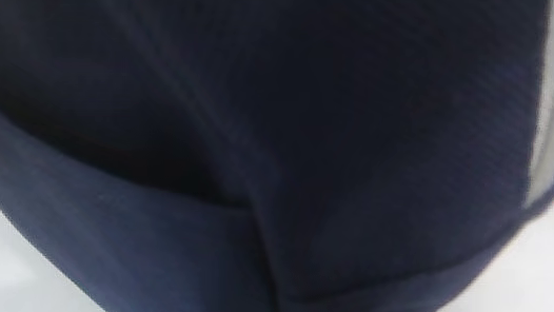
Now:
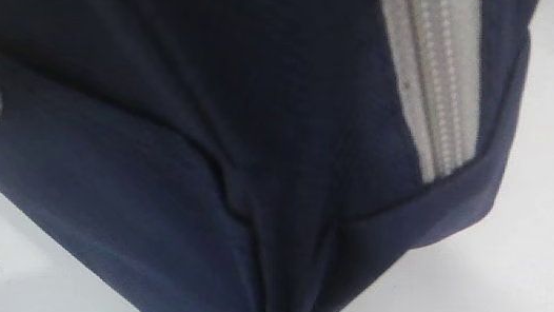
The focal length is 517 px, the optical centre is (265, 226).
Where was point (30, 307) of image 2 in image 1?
out of view
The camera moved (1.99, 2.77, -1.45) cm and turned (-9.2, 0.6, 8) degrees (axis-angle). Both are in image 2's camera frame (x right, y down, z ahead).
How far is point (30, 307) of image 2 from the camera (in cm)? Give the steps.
Match in image 1: out of view, so can't triangulate
Depth by eye ≈ 26.4 cm
